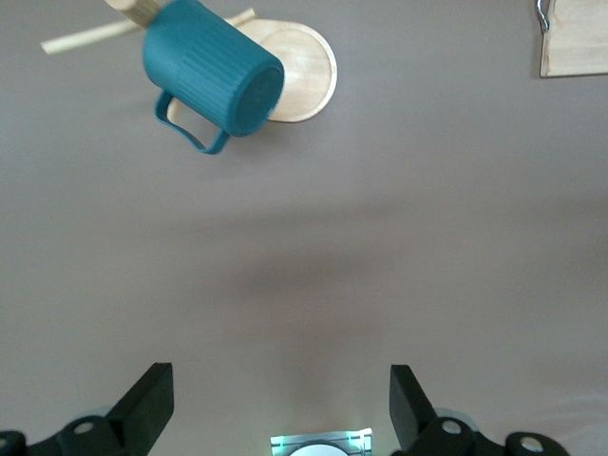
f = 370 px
sideways + vertical offset from gripper axis to the dark teal cup at x=205, y=66
Tell me briefly.
It needs 70 mm left and 182 mm up.
Would moving the gripper 61 mm in its pointing direction leave it still before the dark teal cup at x=205, y=66? Answer yes or no.
Yes.
